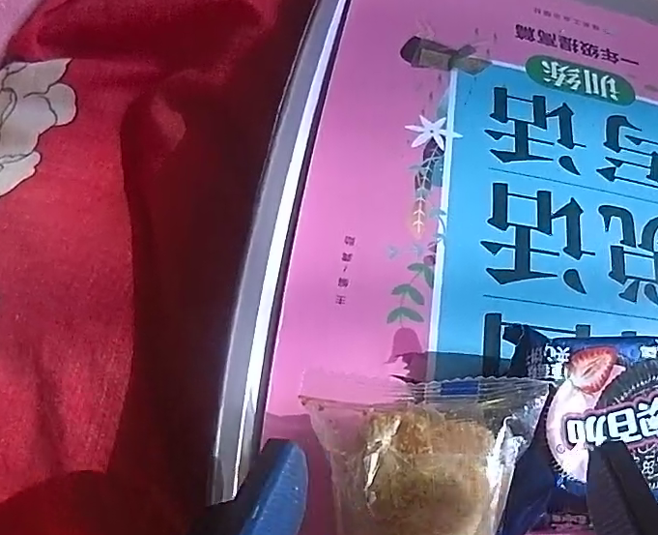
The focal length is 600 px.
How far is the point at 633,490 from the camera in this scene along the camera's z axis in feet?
0.282

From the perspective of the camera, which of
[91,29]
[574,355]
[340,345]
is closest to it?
[574,355]

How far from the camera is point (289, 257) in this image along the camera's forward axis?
0.630 feet

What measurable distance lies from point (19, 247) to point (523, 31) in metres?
0.225

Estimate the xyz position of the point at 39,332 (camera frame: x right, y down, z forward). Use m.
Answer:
(-0.099, 0.020, 0.184)

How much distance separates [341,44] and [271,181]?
0.294ft

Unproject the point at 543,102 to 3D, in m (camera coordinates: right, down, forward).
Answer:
(0.085, -0.068, 0.225)

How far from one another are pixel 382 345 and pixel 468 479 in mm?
57

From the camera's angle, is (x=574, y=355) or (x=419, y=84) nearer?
(x=574, y=355)

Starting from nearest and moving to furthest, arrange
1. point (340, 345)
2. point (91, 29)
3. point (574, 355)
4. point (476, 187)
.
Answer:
point (574, 355) < point (340, 345) < point (476, 187) < point (91, 29)

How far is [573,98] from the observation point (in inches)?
8.93

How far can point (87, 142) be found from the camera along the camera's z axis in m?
0.224

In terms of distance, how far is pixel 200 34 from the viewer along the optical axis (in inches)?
8.72

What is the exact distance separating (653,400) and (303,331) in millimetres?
105

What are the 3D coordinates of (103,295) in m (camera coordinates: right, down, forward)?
(-0.076, 0.008, 0.190)

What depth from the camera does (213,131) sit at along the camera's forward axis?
215 mm

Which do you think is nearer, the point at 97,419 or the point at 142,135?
the point at 97,419

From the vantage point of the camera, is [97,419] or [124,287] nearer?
[97,419]

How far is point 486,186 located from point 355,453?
0.111 m

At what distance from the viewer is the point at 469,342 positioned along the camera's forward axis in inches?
7.06

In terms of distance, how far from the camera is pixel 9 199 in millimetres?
210

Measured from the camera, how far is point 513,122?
219 mm

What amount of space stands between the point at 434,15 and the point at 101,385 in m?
0.195
